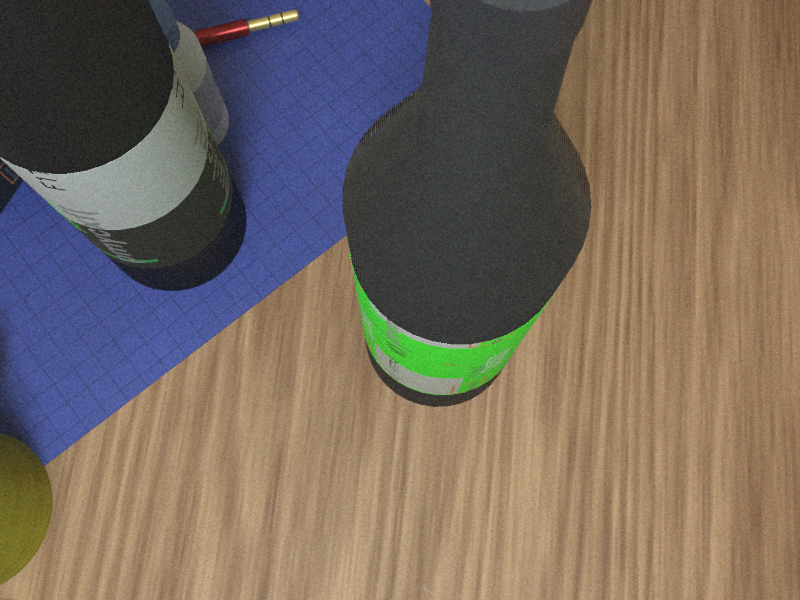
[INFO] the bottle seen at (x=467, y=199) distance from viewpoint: 7.9 inches
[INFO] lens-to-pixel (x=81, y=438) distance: 16.2 inches
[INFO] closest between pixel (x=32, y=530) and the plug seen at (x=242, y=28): pixel (x=32, y=530)
